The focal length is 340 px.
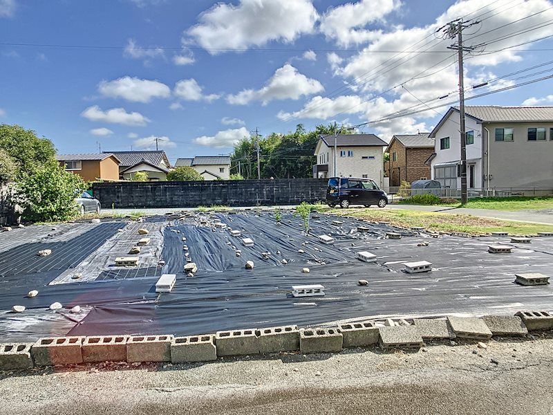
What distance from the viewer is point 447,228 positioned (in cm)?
844

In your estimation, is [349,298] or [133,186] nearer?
[349,298]

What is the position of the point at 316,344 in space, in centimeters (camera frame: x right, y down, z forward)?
(30, 104, 257)

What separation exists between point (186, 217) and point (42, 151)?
15524mm

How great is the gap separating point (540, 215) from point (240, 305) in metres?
13.2

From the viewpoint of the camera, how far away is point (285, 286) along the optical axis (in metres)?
4.02

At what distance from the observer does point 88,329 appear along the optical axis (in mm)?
2959

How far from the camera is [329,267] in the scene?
485 cm

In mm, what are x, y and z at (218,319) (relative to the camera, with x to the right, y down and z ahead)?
(-532, 1036, 3102)

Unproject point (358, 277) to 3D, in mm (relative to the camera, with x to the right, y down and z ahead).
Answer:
(1061, 900, 4359)

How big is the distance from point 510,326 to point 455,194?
67.4 feet

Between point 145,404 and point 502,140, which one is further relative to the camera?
point 502,140

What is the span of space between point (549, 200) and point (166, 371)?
73.6 ft

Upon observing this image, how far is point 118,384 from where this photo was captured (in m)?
2.20

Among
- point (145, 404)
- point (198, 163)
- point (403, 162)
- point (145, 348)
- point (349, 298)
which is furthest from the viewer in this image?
point (198, 163)

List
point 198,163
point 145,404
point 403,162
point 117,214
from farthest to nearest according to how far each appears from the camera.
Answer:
point 198,163
point 403,162
point 117,214
point 145,404

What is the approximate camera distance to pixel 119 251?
20.0ft

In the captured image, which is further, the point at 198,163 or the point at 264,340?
the point at 198,163

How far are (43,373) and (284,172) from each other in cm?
4244

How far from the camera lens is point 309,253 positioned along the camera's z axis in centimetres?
575

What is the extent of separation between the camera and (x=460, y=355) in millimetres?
2537

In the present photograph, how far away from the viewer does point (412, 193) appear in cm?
2248

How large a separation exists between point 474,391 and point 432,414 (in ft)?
1.33
